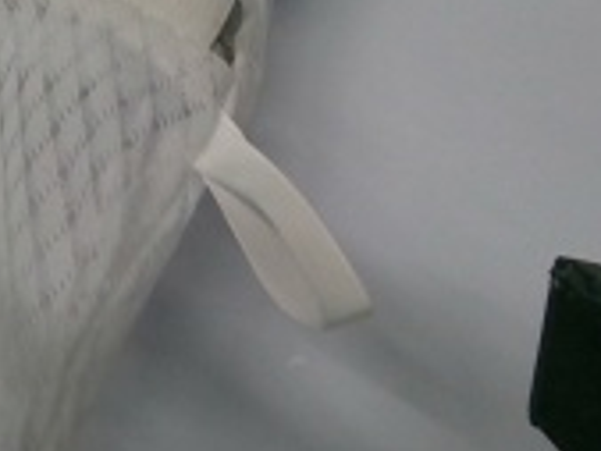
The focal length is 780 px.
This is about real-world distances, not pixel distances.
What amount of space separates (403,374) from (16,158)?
75 mm

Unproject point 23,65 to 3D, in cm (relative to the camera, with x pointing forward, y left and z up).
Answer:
(10.1, 3.8, 2.2)

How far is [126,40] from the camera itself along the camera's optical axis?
0.312 feet

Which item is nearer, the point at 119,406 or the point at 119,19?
the point at 119,19

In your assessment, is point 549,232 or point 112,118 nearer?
point 112,118

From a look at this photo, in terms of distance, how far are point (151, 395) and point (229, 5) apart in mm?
66

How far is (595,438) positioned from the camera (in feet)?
0.286

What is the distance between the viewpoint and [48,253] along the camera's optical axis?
95 mm

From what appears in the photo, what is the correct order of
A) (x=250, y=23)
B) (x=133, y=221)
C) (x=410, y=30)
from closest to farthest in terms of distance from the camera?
(x=133, y=221)
(x=250, y=23)
(x=410, y=30)

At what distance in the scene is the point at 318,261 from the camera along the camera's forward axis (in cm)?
9.4

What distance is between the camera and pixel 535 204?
160mm

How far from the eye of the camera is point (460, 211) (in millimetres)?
158

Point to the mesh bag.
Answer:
[23, 147]

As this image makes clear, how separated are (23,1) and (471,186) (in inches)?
3.73

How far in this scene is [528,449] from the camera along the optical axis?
0.131 m

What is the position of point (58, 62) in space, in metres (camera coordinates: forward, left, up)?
(0.097, 0.031, 0.021)

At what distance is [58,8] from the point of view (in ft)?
0.325

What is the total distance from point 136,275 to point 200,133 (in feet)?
0.063
